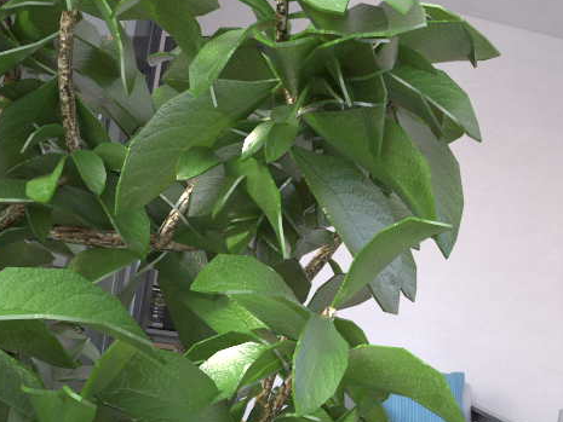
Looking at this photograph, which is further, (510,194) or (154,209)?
(510,194)

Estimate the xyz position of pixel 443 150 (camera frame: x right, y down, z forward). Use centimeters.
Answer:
(5, -2, 32)

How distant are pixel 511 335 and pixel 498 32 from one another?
5.96 ft

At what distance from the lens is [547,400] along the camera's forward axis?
20.5 feet

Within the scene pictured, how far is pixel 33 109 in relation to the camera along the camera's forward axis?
0.36 m

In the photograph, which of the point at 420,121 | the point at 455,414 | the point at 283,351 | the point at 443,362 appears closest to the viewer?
the point at 455,414

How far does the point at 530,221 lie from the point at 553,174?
1.08 feet

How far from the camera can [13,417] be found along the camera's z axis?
360 mm

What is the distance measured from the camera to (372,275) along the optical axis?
302 mm

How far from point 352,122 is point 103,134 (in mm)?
94

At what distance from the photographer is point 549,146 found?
6.39m

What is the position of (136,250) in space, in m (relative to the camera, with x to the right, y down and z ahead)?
(-0.05, 0.01, 0.34)

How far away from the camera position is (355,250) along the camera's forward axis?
1.05 ft

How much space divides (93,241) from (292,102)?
0.31 ft

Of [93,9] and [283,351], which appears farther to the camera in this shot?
[93,9]

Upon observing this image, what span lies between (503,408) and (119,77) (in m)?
6.09

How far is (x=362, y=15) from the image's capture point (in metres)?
0.28

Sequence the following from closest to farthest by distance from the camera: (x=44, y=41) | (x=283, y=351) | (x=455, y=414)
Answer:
(x=455, y=414) < (x=283, y=351) < (x=44, y=41)

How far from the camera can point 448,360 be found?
613cm

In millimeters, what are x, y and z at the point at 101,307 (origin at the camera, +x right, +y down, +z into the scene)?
(-40, 22, 248)

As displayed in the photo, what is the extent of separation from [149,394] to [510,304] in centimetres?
615

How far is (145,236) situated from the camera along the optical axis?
1.14 ft

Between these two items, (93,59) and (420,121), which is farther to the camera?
(420,121)
